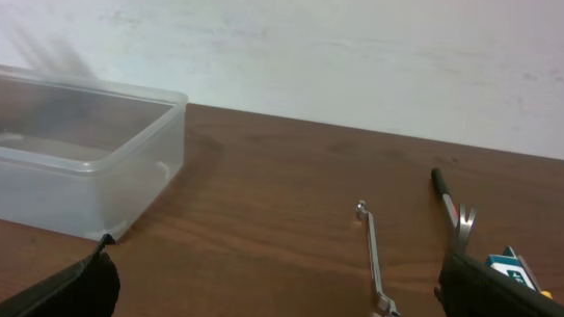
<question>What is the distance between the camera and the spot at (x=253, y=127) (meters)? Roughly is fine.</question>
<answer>I'd say 0.58 meters.</answer>
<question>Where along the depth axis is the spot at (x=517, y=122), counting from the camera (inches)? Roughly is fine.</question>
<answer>It's 22 inches away.</answer>
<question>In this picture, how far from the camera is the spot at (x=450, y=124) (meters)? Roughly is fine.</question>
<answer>I'd say 0.59 meters.</answer>
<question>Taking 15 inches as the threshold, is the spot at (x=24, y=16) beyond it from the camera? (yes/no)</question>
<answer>yes</answer>
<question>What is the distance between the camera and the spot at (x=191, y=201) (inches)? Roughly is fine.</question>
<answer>Estimated at 16 inches.</answer>
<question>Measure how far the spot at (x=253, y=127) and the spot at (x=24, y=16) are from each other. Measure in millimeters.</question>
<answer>My estimate is 494 millimeters.</answer>
